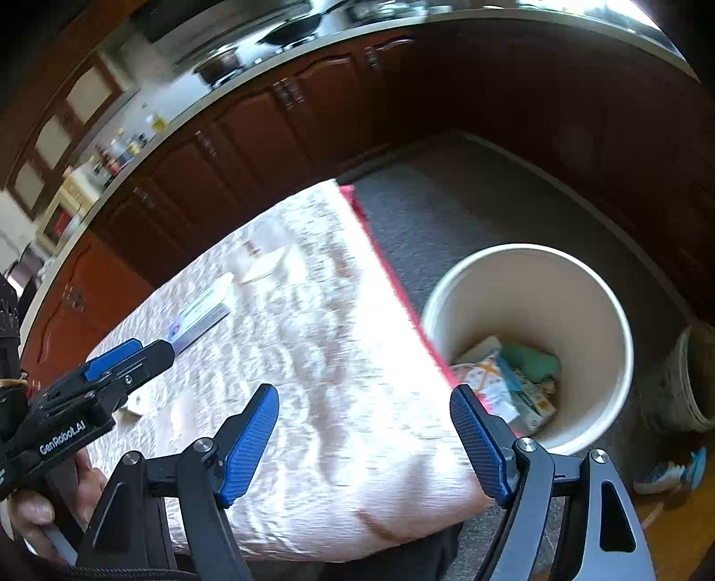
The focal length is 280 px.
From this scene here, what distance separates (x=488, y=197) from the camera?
100.9cm

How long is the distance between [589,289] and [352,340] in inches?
12.71

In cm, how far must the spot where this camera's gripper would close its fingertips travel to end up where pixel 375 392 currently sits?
4.3

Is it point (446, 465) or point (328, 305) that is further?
point (328, 305)

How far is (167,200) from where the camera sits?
1012 mm

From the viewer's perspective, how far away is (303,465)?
154 millimetres

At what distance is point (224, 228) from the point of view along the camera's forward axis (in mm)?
1271

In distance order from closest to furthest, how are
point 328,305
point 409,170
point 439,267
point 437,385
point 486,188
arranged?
1. point 437,385
2. point 328,305
3. point 439,267
4. point 486,188
5. point 409,170

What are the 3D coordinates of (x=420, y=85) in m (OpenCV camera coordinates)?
(0.318, -1.203, 1.035)

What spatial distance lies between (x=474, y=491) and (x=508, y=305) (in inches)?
13.82

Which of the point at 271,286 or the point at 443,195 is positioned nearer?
the point at 271,286

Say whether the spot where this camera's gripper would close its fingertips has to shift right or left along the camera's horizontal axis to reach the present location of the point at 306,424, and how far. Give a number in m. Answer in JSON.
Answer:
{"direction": "left", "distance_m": 0.039}

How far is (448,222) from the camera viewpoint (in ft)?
3.33

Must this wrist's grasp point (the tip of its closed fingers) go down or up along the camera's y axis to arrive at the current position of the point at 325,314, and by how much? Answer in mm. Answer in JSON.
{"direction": "up", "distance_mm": 38}

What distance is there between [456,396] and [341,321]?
0.462 feet

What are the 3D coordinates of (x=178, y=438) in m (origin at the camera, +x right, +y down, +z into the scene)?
(-0.207, 0.141, 0.242)

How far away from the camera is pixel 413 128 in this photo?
1243mm

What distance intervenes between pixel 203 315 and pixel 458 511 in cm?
33.1

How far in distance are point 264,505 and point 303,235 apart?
0.30m

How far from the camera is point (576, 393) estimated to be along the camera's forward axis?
324 mm

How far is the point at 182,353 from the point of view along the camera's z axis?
0.31 m

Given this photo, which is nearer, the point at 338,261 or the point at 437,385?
the point at 437,385

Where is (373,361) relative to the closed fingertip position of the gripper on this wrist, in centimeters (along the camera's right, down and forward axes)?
(0.9, -0.5, 5.9)

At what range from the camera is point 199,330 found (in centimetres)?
31.2

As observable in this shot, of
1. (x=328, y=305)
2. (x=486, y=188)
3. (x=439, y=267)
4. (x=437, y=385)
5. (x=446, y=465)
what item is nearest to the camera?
(x=446, y=465)

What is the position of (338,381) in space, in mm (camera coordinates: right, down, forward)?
(-15, 47, 193)

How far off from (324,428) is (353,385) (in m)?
0.04
